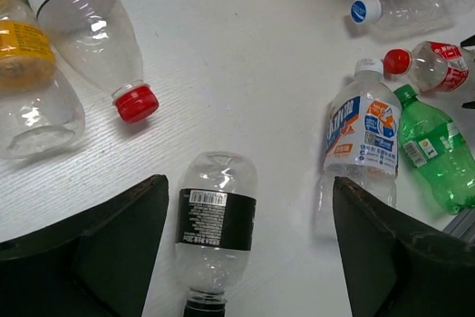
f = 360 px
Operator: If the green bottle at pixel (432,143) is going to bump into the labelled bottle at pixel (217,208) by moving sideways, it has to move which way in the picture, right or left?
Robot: left
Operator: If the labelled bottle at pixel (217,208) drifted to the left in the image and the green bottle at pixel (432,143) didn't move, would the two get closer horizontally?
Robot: no
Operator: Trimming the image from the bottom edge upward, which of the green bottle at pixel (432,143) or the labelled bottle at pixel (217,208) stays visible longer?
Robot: the green bottle
